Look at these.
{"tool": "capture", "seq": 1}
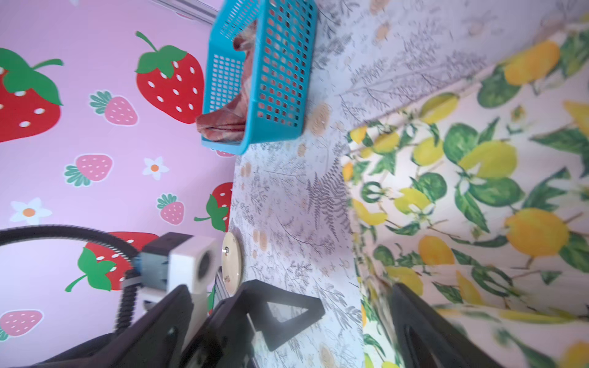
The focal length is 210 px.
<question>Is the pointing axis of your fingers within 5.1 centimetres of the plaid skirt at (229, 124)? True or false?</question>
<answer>false</answer>
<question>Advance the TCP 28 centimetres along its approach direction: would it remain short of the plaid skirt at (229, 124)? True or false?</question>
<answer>true</answer>
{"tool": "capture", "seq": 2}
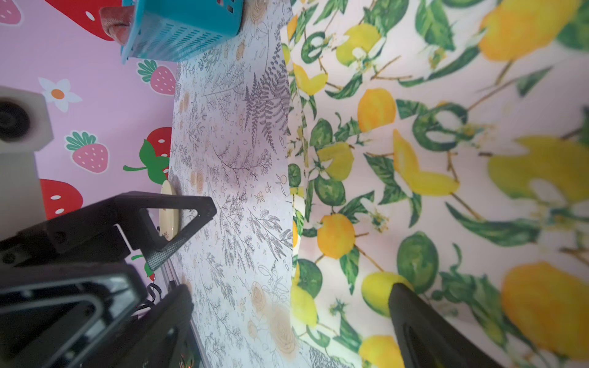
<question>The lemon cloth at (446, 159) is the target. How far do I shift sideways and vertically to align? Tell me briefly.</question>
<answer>Shift 6.4 centimetres right and 5.7 centimetres up.</answer>
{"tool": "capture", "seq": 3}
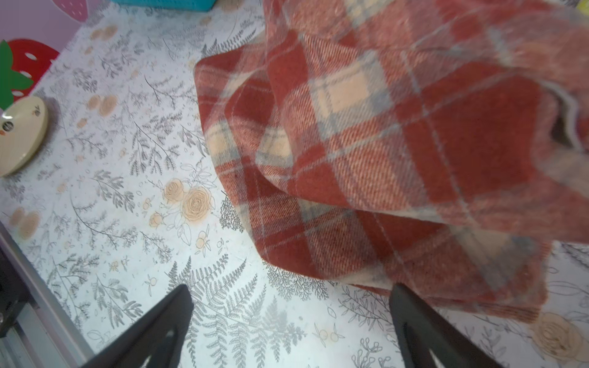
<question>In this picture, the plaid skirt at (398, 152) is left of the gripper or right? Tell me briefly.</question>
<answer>Right, I think.</answer>
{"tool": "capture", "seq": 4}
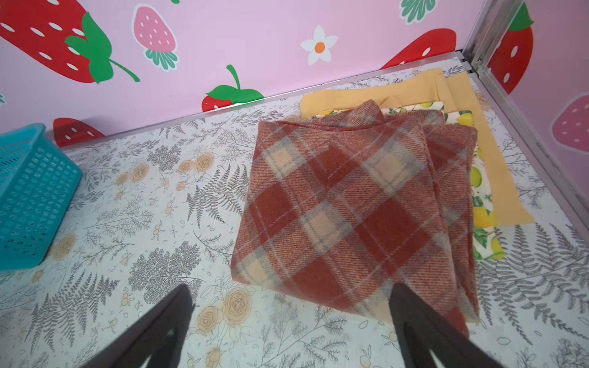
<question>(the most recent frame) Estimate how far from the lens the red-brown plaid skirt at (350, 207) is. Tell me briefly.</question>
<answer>Maybe 21.7 centimetres.</answer>
